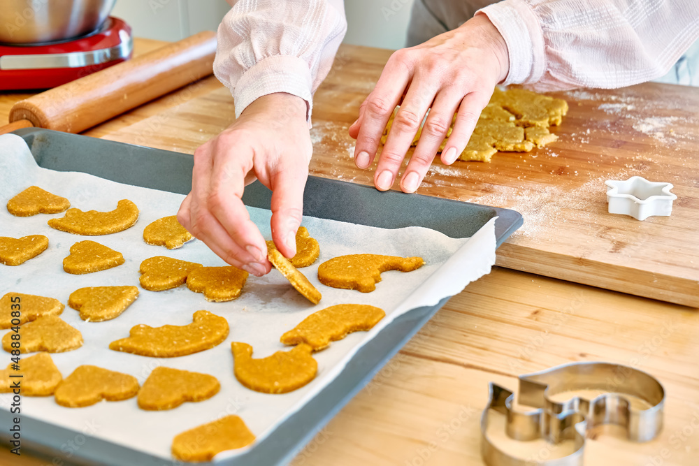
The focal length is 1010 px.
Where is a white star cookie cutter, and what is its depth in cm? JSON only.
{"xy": [639, 198], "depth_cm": 90.7}
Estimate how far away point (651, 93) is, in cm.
118.6
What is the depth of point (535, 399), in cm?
65.1
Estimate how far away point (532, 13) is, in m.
0.920
